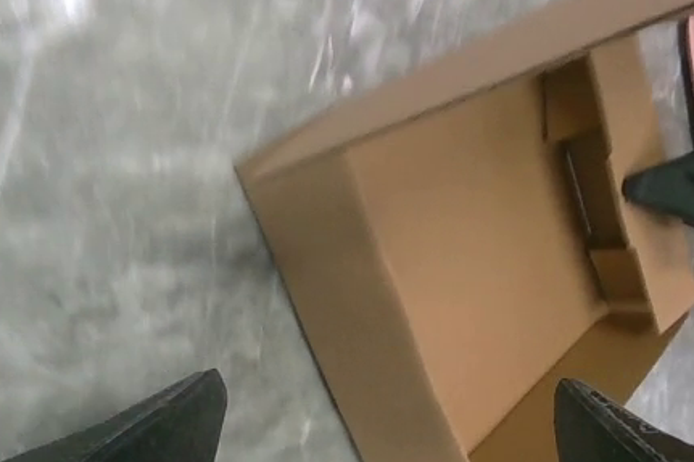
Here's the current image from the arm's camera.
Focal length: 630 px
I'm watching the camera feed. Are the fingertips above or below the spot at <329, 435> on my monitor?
above
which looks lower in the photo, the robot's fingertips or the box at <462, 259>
the robot's fingertips
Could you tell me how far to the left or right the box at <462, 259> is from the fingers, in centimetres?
3.2 right
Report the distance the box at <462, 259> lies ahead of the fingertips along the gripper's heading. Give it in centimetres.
16.2
